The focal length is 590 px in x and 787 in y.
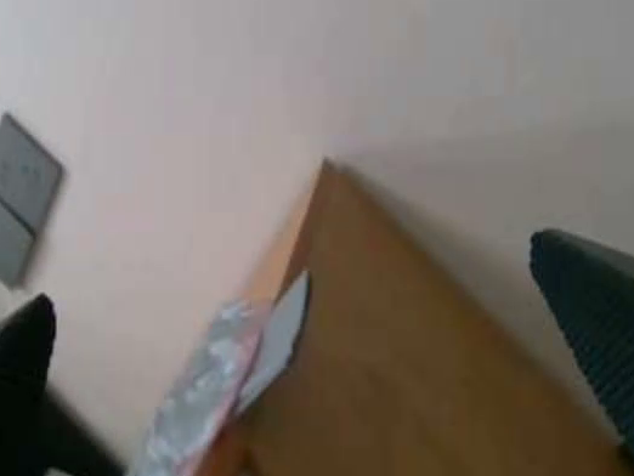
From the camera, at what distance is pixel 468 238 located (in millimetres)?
616

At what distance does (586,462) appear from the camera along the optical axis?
607mm

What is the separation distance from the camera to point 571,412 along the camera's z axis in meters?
0.65

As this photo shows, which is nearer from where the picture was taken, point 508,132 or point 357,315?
point 357,315

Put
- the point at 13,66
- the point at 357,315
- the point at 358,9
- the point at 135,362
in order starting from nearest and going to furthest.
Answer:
the point at 357,315, the point at 358,9, the point at 13,66, the point at 135,362

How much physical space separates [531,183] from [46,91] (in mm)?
529

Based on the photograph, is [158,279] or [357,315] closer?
[357,315]

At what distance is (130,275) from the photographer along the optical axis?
0.72 meters

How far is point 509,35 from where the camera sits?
21.17 inches

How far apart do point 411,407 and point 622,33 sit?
301 mm

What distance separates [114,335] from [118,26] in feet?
1.02

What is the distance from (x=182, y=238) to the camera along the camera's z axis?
685 millimetres

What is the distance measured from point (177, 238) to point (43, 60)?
219mm

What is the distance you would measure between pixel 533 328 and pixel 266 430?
0.38 meters

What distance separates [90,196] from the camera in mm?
690

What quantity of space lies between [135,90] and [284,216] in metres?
0.20

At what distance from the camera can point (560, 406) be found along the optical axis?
0.64 m

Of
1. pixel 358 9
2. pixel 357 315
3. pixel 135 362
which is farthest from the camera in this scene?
pixel 135 362

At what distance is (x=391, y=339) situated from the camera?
497 millimetres

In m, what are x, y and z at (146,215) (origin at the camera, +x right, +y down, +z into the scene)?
(-0.203, -0.020, 0.682)

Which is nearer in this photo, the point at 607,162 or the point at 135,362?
the point at 607,162

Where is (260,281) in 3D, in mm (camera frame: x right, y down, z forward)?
(-55, 30, 563)

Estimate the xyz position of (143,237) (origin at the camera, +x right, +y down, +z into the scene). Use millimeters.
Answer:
(-209, -1, 695)
